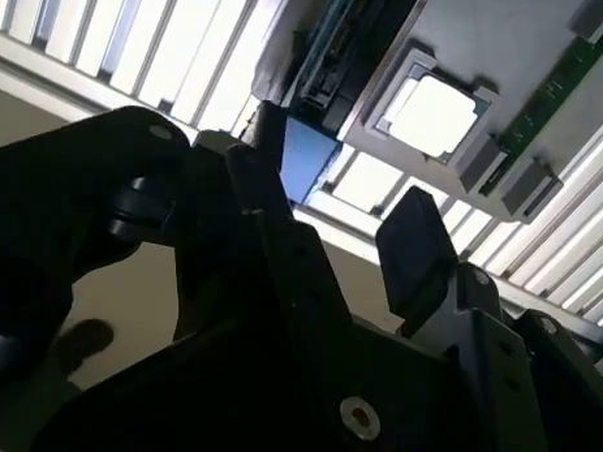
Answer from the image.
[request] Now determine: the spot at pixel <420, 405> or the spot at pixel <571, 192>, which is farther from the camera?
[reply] spot at pixel <571, 192>
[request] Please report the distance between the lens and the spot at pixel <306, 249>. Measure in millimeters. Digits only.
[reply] 92
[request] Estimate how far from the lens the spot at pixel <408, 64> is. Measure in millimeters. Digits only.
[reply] 292
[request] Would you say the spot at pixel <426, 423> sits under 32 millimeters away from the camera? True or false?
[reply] False.
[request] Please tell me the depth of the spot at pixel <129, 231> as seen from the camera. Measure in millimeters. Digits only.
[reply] 99
